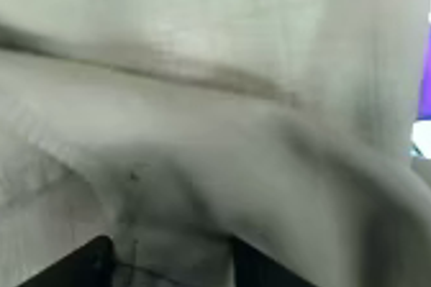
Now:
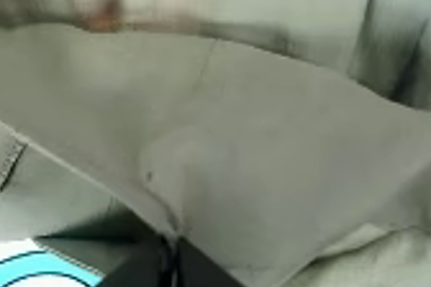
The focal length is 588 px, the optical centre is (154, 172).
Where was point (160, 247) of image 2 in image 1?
on the gripper
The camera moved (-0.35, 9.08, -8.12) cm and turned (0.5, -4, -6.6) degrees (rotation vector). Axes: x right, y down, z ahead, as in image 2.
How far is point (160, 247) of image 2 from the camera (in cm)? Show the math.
Match in image 1: it moves with the camera, so can't triangulate
Depth ~ 15.4 cm
